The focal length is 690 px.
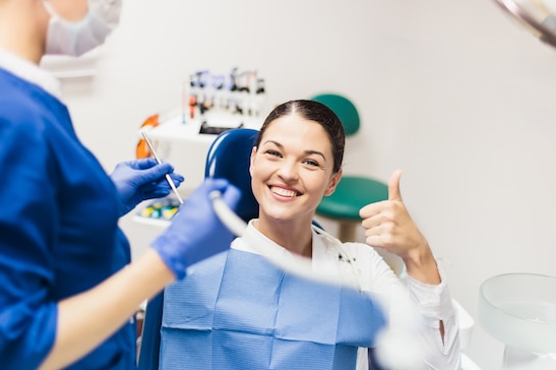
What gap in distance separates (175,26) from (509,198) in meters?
1.59

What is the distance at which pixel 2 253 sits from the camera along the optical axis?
2.57 feet

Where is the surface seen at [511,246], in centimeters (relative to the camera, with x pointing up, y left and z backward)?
(-22, -84, -250)

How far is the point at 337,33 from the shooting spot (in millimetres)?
3299

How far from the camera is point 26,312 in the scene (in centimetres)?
80

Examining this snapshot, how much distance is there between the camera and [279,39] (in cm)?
322

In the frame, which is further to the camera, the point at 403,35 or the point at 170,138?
the point at 403,35

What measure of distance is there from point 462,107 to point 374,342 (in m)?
1.43

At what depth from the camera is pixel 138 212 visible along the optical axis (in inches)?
115

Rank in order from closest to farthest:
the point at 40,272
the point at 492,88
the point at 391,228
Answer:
the point at 40,272 → the point at 391,228 → the point at 492,88

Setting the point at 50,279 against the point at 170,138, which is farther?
the point at 170,138

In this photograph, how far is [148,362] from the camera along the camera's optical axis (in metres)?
1.67

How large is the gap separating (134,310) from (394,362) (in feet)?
3.13

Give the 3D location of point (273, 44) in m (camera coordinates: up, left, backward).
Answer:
(0.66, 0.02, -3.22)

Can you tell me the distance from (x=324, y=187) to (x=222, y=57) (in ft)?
5.48

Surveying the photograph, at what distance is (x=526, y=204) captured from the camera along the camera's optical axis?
7.90ft

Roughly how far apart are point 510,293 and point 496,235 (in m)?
0.62

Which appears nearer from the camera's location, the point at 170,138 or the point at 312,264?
the point at 312,264

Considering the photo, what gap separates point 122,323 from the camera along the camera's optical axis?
2.86ft

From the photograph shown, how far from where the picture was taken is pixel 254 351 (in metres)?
1.62

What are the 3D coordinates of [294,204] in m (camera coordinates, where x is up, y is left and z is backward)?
(-0.05, -0.04, -1.59)

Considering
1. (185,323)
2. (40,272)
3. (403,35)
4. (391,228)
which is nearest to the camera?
(40,272)

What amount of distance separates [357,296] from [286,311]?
18 centimetres
